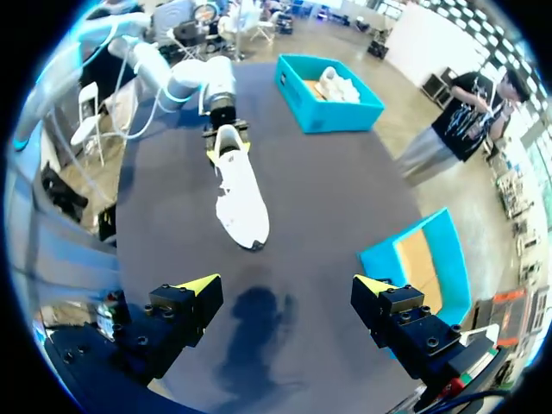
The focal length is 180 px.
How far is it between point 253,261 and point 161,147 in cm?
46.6

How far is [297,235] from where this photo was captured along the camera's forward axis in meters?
0.440

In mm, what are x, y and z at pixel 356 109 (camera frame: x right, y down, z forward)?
(226, -336, 499)

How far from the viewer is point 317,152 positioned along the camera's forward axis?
54.2cm

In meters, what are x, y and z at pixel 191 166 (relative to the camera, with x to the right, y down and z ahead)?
(-0.275, -0.128, 0.452)

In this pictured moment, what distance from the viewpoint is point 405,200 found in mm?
547

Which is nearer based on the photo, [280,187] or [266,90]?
[280,187]

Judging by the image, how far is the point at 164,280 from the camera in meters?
0.340

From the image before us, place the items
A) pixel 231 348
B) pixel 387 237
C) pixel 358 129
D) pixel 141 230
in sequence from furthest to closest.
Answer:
pixel 358 129
pixel 387 237
pixel 141 230
pixel 231 348

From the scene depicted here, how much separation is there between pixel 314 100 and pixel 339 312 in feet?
1.860

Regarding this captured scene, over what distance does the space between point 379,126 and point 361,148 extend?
1789 mm

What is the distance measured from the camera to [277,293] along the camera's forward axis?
38.3 cm

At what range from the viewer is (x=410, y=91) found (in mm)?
2823

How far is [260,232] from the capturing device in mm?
369

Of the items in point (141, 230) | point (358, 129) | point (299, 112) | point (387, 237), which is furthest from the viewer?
point (358, 129)

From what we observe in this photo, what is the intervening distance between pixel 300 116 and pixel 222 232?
435mm

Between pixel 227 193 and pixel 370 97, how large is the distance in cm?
62.8

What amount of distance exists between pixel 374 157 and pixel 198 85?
63.1cm

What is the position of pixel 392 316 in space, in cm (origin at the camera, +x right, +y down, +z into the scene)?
(4.9, 4.9, 6.5)

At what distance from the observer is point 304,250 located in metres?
0.429

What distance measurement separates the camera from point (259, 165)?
0.488 metres

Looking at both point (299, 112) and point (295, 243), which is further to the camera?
point (299, 112)

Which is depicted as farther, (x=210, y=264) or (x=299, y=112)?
(x=299, y=112)
